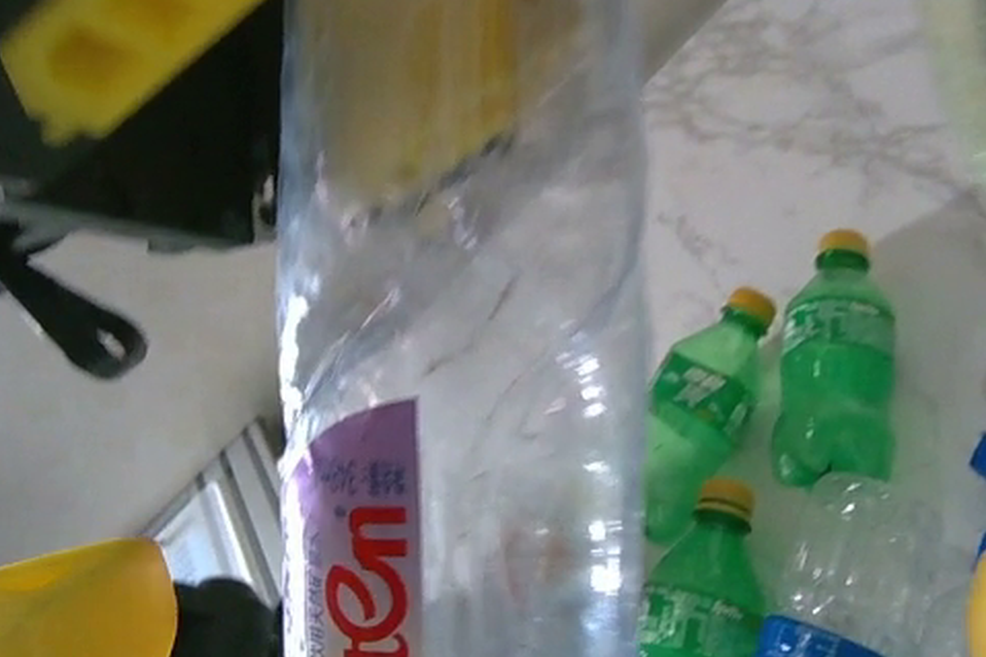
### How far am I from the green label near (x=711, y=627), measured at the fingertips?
About 12.7 in

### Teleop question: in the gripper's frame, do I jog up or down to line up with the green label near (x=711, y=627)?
Down

